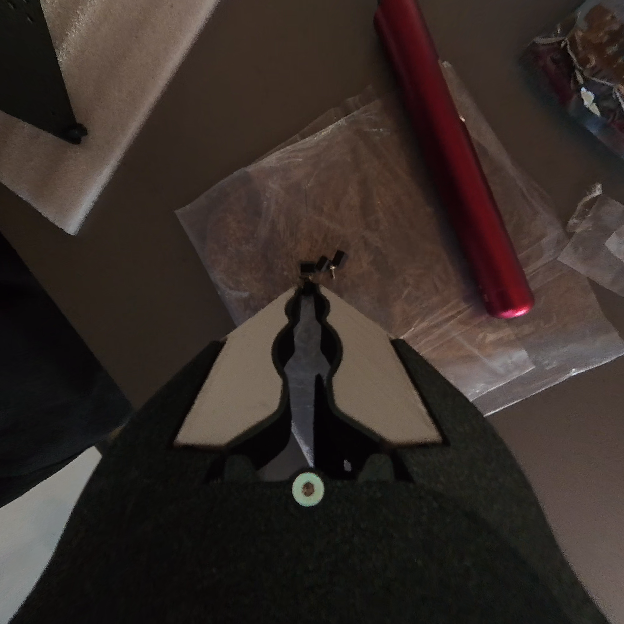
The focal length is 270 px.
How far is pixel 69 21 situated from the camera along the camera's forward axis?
158mm

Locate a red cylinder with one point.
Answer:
[453, 167]

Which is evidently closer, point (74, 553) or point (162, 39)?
point (74, 553)

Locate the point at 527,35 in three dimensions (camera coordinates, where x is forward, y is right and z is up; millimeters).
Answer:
(138, 108, 138)

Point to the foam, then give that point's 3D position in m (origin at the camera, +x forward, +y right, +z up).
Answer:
[120,80], at (0.157, -0.110, 0.133)

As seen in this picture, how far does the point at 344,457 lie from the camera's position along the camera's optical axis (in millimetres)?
75

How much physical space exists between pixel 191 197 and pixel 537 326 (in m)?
0.203

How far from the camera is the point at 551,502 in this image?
14.6 centimetres

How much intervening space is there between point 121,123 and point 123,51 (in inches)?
1.53

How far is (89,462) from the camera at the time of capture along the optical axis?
3.596ft

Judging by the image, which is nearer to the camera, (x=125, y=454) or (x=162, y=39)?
(x=125, y=454)

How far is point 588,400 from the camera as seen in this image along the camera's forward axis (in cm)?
14.3

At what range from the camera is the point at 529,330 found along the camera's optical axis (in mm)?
143

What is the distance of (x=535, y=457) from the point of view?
14.6 centimetres

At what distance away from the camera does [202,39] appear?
15.4cm

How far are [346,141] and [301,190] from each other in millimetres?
35

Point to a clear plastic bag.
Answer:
(373, 237)

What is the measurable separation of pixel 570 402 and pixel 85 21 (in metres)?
0.342

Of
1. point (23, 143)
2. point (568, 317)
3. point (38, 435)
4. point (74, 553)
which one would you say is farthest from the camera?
point (38, 435)

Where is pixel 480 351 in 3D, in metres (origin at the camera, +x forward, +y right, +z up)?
(0.146, 0.090, -0.021)
